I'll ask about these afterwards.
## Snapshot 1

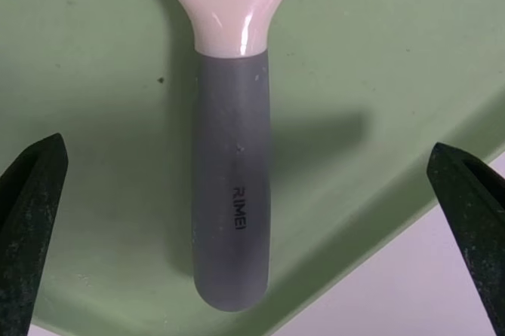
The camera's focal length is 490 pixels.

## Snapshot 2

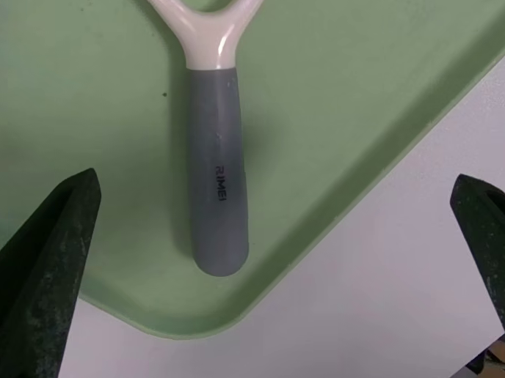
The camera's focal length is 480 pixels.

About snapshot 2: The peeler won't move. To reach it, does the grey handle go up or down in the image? up
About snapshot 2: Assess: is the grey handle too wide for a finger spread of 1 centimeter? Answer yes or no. yes
